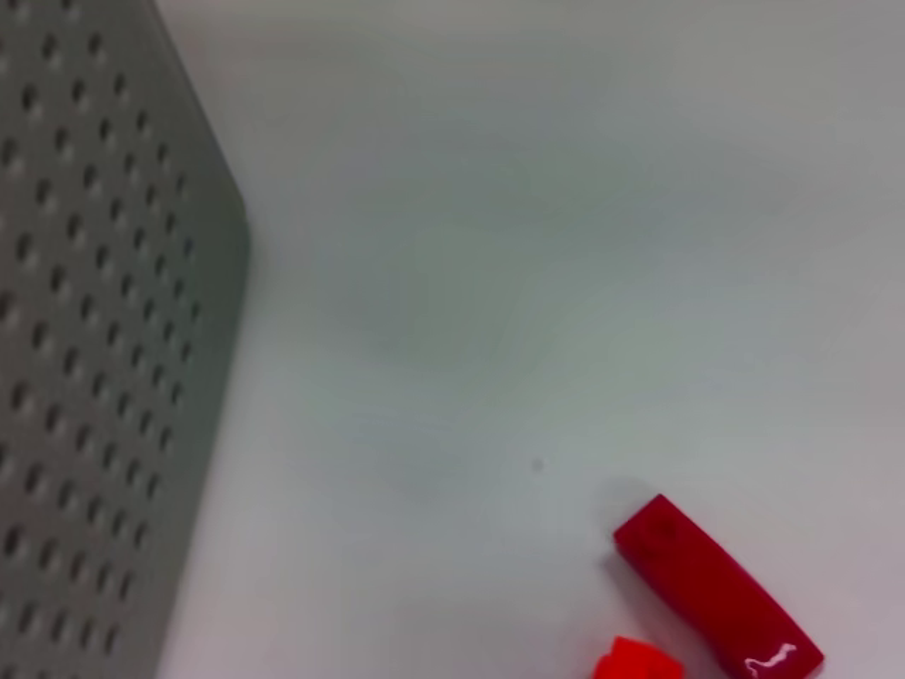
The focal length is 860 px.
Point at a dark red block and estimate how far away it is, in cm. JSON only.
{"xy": [716, 587], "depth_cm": 18.8}
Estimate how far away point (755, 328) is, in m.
0.23
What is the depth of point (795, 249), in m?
0.23
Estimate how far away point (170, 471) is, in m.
0.18
